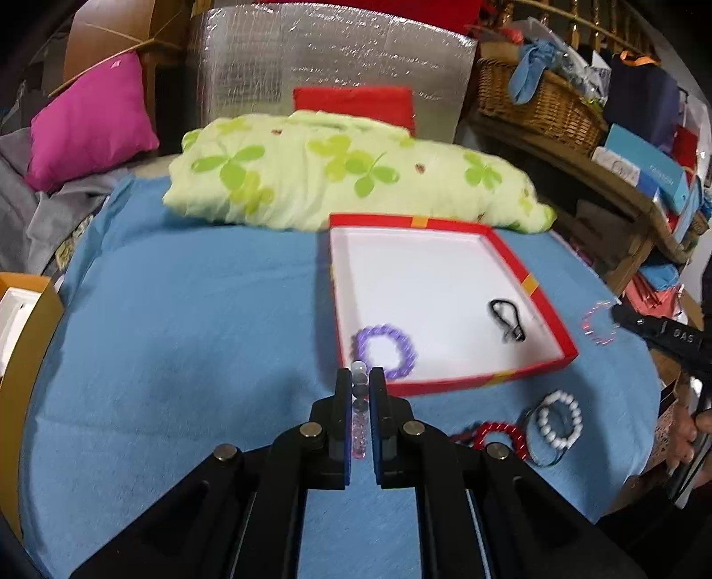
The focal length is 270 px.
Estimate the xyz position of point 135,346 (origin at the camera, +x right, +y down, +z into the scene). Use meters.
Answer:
(-0.223, 0.041, 0.208)

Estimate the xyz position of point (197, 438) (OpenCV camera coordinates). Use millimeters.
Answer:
(-121, 101, 164)

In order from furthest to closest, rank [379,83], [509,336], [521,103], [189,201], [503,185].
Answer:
[379,83]
[521,103]
[503,185]
[189,201]
[509,336]

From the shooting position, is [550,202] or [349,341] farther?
[550,202]

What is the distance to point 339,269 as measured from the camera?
322 millimetres

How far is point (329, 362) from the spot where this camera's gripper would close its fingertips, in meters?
0.11

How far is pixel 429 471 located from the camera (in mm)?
58

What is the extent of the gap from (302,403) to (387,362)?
81mm

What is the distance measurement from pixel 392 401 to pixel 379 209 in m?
0.36

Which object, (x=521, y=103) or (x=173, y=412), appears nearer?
(x=173, y=412)

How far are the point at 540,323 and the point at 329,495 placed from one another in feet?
1.02

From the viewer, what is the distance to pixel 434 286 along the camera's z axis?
1.042 ft

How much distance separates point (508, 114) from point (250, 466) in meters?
0.95

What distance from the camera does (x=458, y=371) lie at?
23.5 centimetres

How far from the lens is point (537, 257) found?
1.456 feet

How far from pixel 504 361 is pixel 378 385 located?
0.673 ft

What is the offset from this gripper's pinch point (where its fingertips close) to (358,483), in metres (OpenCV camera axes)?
(0.002, 0.090, 0.032)

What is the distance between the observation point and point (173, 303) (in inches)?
10.06

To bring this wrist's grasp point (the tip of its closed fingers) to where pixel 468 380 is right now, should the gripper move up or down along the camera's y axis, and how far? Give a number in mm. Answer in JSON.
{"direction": "down", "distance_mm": 27}

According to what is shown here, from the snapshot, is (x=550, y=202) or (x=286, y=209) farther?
(x=550, y=202)

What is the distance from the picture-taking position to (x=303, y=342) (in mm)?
246

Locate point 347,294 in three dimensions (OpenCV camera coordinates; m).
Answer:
(-0.009, -0.012, 0.292)

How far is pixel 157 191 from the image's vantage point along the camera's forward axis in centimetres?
37.8

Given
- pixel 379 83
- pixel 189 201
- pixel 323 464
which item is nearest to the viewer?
pixel 323 464

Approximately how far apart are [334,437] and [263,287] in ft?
0.80

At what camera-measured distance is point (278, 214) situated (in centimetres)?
36.9

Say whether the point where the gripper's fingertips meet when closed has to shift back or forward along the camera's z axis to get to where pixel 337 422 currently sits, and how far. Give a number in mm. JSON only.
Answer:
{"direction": "back", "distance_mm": 50}
